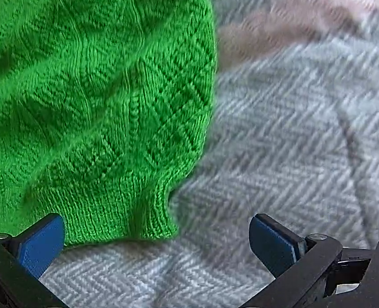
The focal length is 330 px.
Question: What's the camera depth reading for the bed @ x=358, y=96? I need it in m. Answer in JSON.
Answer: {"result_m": 0.203}

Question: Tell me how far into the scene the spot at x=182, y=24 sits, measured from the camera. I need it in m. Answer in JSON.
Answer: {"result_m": 0.256}

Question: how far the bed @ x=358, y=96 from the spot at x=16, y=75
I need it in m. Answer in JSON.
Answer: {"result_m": 0.347}

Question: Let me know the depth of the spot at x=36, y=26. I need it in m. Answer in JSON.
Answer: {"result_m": 0.333}

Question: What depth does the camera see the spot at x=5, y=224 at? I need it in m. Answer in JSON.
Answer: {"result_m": 0.307}

